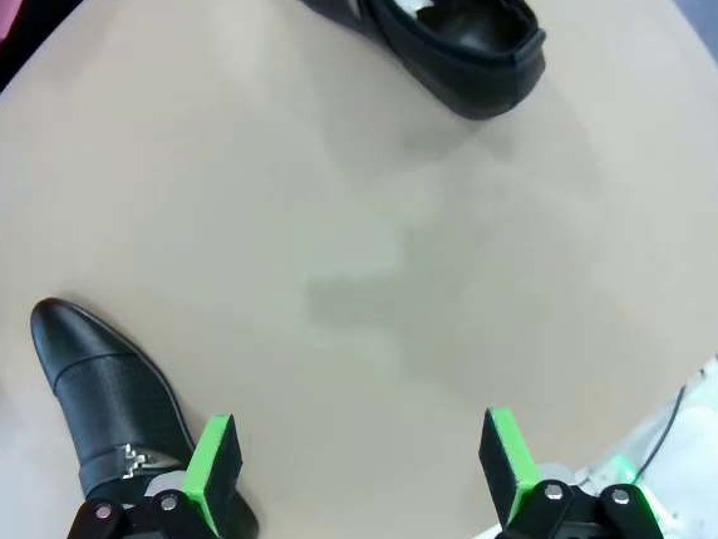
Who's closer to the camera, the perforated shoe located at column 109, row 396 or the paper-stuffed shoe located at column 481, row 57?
paper-stuffed shoe

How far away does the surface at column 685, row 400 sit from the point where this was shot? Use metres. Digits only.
0.427

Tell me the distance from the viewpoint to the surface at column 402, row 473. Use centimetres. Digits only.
33.2

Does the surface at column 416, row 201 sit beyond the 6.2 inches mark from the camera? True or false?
True

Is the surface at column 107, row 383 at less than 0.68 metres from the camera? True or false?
True

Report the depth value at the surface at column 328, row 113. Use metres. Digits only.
0.313

